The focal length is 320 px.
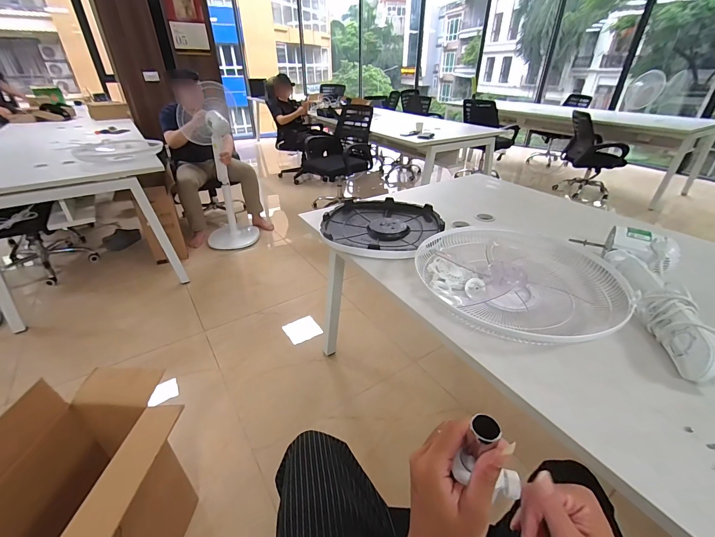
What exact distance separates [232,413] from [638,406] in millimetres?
1389

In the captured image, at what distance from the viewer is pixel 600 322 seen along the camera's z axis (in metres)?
0.679

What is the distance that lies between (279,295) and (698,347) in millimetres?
2058

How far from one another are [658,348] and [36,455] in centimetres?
138.1

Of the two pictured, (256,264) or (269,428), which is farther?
(256,264)

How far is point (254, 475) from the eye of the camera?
3.907ft

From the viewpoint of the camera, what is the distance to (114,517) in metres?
0.611

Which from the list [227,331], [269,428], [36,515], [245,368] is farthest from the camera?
[227,331]

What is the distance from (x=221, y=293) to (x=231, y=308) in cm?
19.9

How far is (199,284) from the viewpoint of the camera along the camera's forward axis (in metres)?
2.332

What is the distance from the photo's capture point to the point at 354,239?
3.340 feet

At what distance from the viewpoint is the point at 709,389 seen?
54.1 centimetres

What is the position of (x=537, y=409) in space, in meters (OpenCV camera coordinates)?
(0.290, 0.228, 0.525)

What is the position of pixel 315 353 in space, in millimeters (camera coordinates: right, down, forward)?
(-219, 446, 1713)

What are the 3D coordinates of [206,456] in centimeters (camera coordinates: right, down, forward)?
(-56.9, 70.9, 122.6)

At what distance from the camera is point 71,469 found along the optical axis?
848mm

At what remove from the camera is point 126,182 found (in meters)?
2.013

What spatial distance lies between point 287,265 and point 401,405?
156.9 cm

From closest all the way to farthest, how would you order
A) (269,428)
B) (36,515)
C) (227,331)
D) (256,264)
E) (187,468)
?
(36,515)
(187,468)
(269,428)
(227,331)
(256,264)

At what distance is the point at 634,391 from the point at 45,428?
4.175 feet

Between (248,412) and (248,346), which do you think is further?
(248,346)

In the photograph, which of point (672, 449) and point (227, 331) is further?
point (227, 331)

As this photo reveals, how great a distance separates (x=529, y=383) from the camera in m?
0.567
